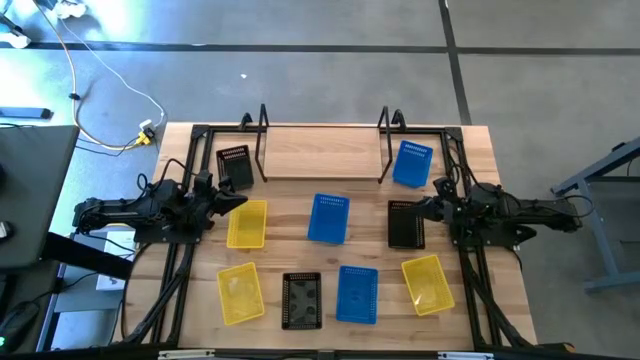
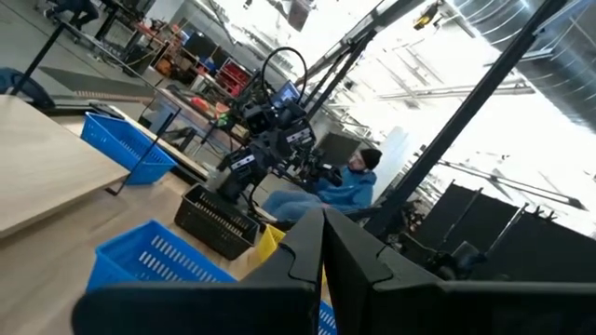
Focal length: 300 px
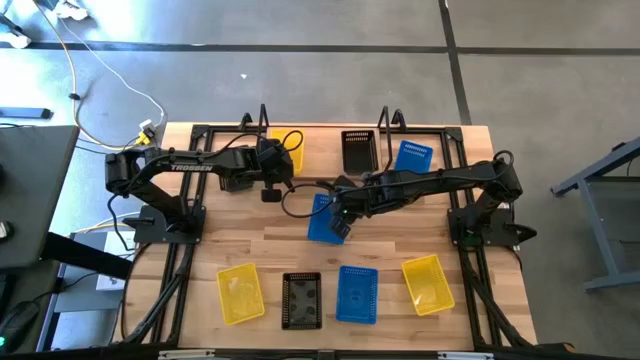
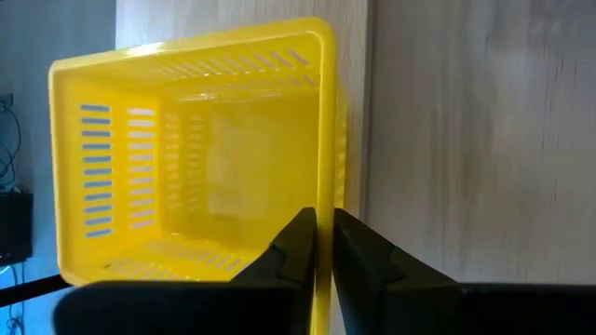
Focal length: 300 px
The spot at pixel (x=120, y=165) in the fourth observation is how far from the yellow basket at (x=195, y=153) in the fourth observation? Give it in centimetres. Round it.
My estimate is 4 centimetres.
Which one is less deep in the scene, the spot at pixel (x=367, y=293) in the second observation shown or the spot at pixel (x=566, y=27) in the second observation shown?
The spot at pixel (x=367, y=293) in the second observation shown sits closer.
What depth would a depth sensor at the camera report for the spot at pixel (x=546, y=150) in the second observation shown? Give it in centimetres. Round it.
About 259 centimetres from the camera.
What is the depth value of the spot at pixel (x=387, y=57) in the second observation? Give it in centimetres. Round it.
Maybe 352 centimetres.
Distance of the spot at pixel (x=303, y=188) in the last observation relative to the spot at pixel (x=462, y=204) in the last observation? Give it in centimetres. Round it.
9 centimetres
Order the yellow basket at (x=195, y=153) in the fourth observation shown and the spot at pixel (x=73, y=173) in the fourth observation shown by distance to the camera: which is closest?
That's the spot at pixel (x=73, y=173) in the fourth observation shown.
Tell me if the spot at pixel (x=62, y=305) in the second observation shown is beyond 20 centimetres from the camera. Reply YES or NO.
YES
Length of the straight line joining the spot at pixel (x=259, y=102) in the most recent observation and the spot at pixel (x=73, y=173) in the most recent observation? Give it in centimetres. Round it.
Somewhere around 11 centimetres.
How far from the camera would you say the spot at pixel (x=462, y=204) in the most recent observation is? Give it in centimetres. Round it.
I'd estimate 17 centimetres.
